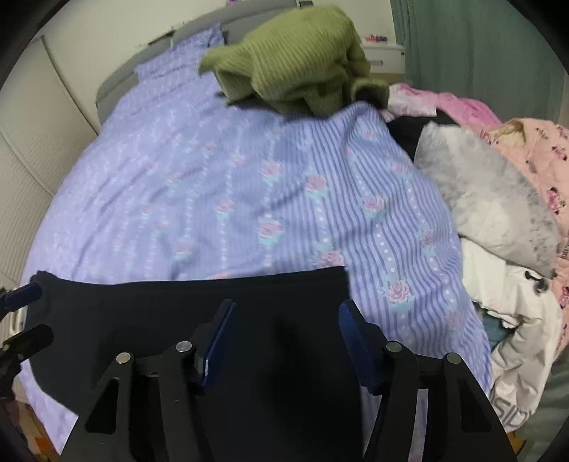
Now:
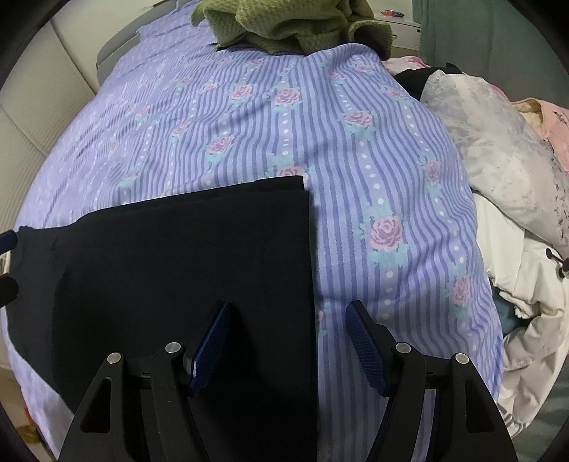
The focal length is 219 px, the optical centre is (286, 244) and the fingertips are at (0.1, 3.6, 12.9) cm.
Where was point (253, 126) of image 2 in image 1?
[292, 211]
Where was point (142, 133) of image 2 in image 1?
[180, 203]
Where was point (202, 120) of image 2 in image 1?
[244, 200]
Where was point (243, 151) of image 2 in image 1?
[291, 237]
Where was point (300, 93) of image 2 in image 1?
[326, 180]
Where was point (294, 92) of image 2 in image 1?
[322, 179]
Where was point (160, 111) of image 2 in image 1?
[192, 179]
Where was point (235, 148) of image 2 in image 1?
[284, 235]
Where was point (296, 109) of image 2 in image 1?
[325, 197]
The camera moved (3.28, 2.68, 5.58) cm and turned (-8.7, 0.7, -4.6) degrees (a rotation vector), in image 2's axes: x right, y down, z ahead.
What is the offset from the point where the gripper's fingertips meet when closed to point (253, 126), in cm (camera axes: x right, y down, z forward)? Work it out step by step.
Match in image 1: (292, 211)
Lens distortion: too large to triangulate
Estimated depth ~ 14.4 cm
Right of the camera ~ -2.5 cm
Down from the camera ~ -8.8 cm
Offset = (right, down, depth) - fingertips = (-2.5, -8.8, 14.4) - (0.1, 3.6, 12.9) = (-2.6, -12.4, 1.5) cm
Between the fingers? no
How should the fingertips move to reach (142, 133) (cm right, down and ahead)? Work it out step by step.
Match in image 1: (180, 203)
Lens distortion: too large to triangulate
Estimated depth ~ 19.1 cm
Right of the camera ~ -17.0 cm
Down from the camera ~ -13.1 cm
Offset = (right, down, depth) - fingertips = (-17.0, -13.1, 19.1) - (0.1, 3.6, 12.9) = (-17.1, -16.7, 6.2) cm
Between the fingers? no
